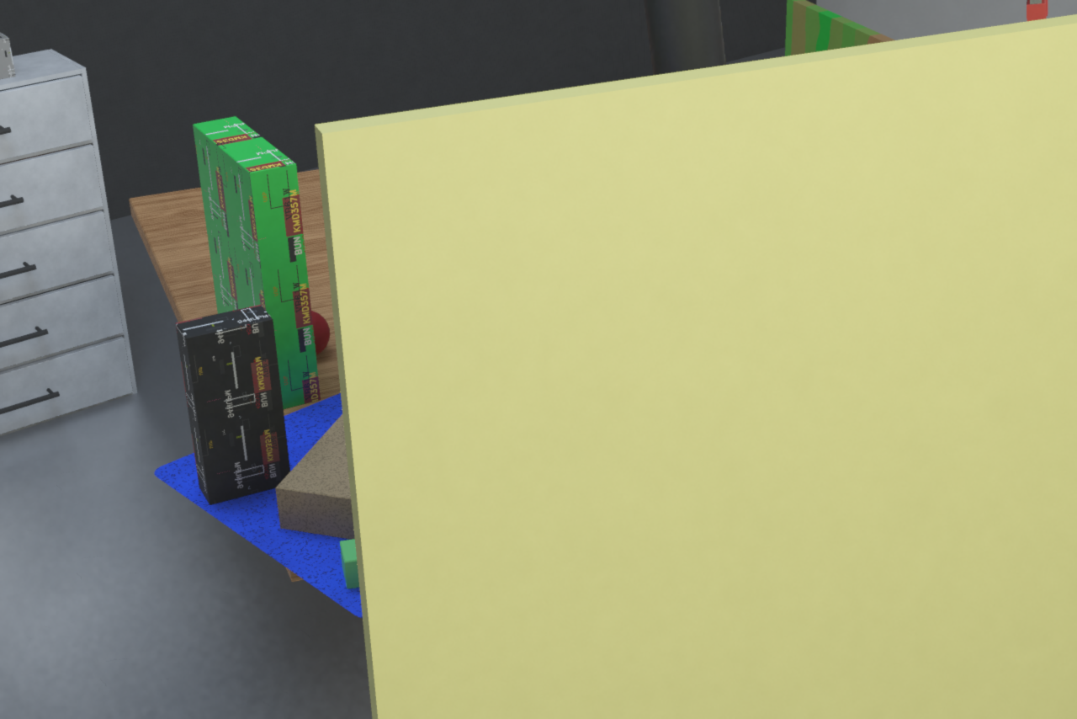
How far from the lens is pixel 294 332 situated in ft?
5.948

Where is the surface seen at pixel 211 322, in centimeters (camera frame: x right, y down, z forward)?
(-32.2, -3.7, 160.8)

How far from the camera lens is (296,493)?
5.222ft

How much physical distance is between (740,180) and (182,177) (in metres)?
3.504

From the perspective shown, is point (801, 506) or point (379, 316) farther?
point (801, 506)

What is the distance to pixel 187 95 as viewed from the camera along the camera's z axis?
4.365 metres

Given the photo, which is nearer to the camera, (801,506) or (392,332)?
(392,332)

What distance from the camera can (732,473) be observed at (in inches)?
48.78

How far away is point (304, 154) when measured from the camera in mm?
4642

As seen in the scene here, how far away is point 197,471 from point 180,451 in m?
1.570

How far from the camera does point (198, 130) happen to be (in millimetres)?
1856

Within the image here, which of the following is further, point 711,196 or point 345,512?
point 345,512

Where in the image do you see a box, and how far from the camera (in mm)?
(234, 402), 1628 mm

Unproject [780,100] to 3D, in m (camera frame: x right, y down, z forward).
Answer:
(0.166, -0.177, 1.120)

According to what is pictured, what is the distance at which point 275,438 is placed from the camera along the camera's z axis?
5.461 feet

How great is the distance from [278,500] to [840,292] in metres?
0.649

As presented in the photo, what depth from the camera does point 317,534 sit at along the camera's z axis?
5.270ft

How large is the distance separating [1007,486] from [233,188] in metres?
0.890
